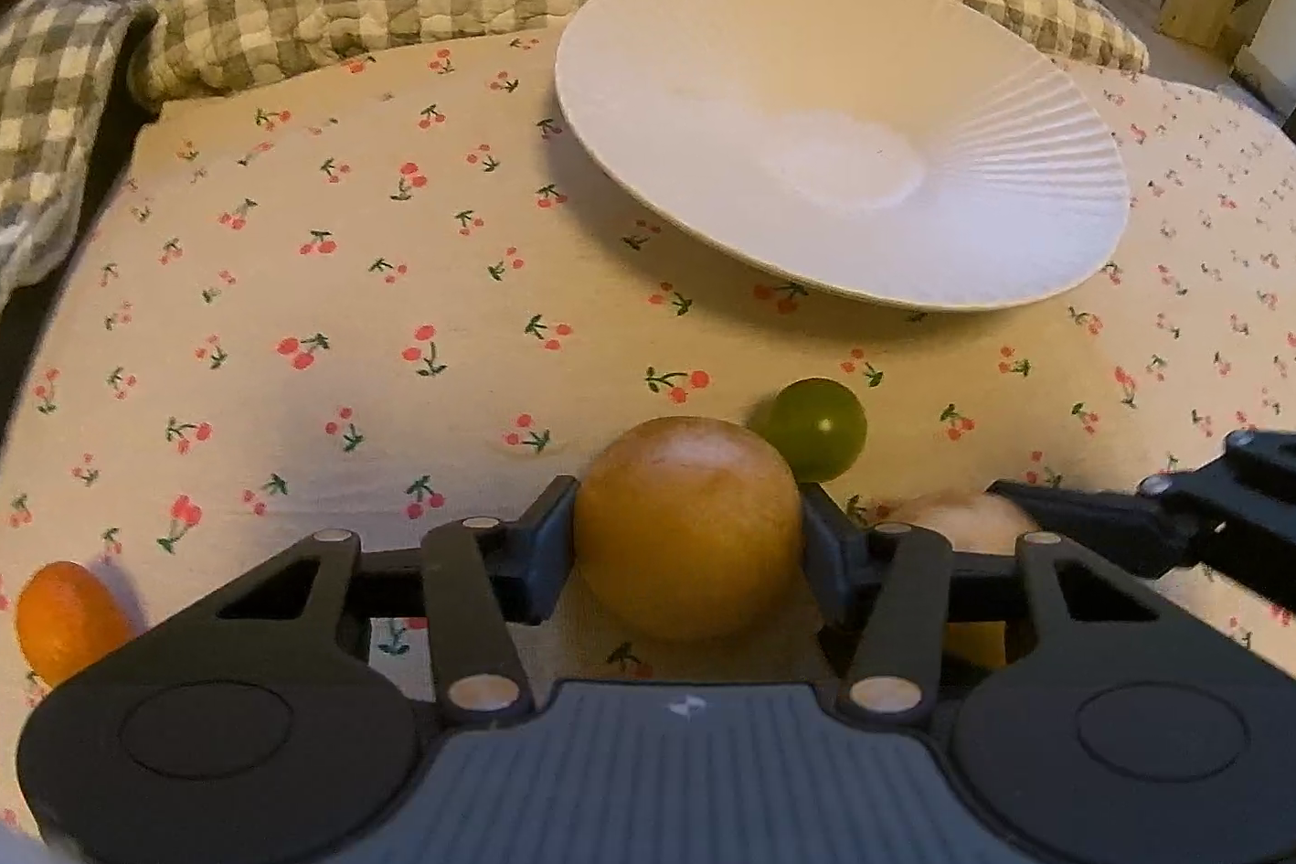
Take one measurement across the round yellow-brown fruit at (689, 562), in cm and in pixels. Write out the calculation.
Physical span ≈ 4.6 cm
Edges: (689, 417), (689, 644)
Apparent span = 644 - 417 = 227 px
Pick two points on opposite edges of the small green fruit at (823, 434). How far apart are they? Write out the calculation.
Physical span ≈ 2.7 cm
Edges: (782, 388), (851, 465)
Apparent span = √((851 - 782)² + (465 - 388)²) = 103 px
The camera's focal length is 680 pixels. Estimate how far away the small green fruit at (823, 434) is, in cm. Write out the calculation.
Distance from the camera = focal length · physical span / apparent span = 680 · 2.7 / 103 = 17.8 cm
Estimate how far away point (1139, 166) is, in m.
0.307
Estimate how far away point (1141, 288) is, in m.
0.246
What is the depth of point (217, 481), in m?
0.159
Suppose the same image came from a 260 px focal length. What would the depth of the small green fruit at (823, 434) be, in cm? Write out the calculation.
Distance from the camera = focal length · physical span / apparent span = 260 · 2.7 / 103 = 6.8 cm
